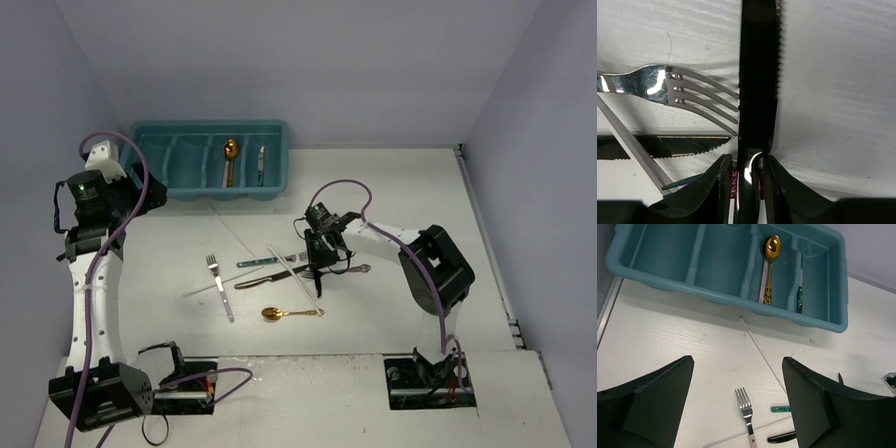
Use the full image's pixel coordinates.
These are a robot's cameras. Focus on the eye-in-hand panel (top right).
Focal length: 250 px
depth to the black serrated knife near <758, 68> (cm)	12.4
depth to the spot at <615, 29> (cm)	13.1
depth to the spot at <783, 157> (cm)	14.5
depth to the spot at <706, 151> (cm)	15.1
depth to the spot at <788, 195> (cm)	8.3
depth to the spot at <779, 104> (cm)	13.1
